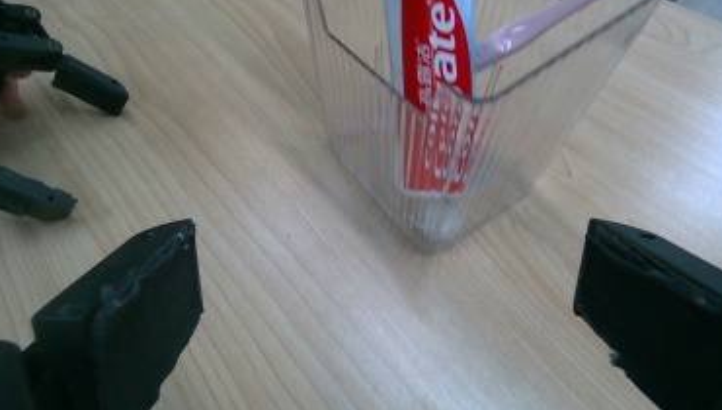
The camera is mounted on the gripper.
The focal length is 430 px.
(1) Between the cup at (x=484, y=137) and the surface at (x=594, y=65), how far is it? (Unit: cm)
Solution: 6.0
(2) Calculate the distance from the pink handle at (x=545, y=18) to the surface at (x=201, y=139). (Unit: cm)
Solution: 20.0
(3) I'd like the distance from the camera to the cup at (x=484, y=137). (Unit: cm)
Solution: 14.7
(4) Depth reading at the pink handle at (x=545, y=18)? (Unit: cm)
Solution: 17.3
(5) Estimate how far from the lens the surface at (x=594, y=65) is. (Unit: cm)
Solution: 16.6
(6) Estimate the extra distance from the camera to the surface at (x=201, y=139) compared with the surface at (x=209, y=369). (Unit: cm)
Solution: 8.0
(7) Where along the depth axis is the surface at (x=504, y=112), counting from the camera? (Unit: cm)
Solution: 14.1
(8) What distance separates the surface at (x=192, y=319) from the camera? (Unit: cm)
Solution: 8.6
